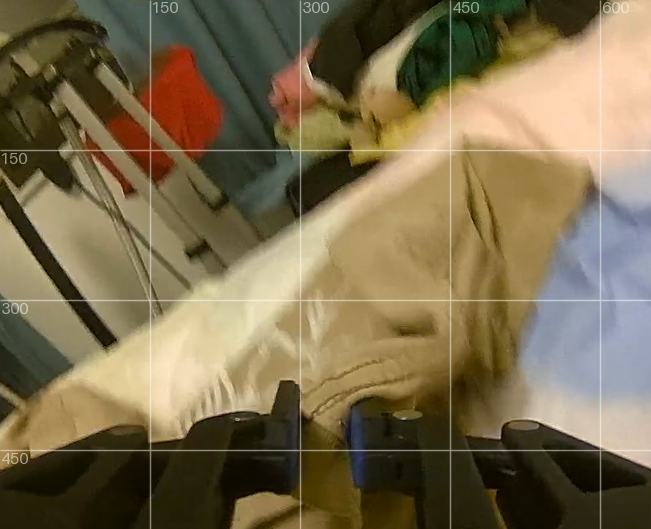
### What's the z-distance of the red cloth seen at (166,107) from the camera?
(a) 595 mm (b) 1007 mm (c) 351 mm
(b) 1007 mm

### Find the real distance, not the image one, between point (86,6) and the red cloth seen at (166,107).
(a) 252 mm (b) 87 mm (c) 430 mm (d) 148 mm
(c) 430 mm

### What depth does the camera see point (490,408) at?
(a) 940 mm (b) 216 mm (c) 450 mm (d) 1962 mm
(b) 216 mm

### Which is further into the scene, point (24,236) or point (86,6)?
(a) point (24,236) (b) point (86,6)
(b) point (86,6)

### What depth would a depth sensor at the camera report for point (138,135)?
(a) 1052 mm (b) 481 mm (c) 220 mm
(a) 1052 mm

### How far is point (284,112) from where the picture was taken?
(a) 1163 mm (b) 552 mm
(a) 1163 mm

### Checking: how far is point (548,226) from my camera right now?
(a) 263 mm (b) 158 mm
(a) 263 mm

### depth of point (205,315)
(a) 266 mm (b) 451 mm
(b) 451 mm

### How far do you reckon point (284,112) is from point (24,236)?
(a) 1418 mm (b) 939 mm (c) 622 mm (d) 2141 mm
(c) 622 mm

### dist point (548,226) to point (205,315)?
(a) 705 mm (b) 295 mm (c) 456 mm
(b) 295 mm

